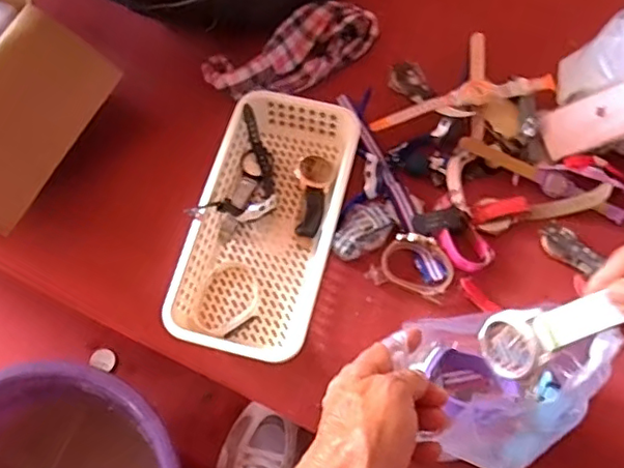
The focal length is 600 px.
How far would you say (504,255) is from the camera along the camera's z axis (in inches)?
24.84

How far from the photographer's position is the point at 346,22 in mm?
688

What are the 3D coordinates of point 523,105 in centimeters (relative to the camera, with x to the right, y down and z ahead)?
(23.1, -14.1, 65.8)

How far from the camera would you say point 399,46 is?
2.485 feet

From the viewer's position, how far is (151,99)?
65.5cm

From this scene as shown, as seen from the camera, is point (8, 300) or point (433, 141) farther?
point (8, 300)

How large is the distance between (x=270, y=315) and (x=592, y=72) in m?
0.41

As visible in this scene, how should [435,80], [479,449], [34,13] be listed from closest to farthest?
[479,449] → [34,13] → [435,80]

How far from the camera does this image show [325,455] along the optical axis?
27.7cm

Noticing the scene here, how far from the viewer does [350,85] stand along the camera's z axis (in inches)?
28.72

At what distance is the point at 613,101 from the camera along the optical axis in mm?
581

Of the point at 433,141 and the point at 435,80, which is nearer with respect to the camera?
the point at 433,141

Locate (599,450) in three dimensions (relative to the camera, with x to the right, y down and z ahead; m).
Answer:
(0.258, 0.195, 0.541)

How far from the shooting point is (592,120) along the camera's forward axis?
1.944 feet

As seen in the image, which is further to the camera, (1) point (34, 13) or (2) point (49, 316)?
(2) point (49, 316)

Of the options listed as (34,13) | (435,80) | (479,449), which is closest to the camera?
(479,449)

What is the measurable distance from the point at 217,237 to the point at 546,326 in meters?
0.35

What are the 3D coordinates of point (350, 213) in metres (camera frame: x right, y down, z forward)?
(0.039, -0.020, 0.600)

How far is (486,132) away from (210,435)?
18.22 inches

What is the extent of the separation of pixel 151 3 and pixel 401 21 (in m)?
0.31

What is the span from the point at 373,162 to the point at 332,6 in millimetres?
208

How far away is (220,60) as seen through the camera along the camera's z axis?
26.73 inches
